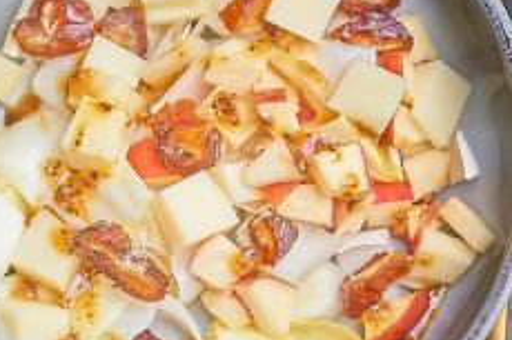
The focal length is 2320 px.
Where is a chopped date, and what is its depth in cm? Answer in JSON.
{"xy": [121, 261], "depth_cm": 60.5}
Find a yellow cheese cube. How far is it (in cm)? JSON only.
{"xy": [192, 210], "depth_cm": 60.3}
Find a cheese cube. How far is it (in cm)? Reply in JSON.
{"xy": [439, 101], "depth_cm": 61.8}
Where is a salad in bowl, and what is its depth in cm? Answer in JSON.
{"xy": [210, 170], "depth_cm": 61.3}
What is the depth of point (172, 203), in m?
0.60
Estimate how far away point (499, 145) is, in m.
0.62
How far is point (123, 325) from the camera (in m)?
0.61
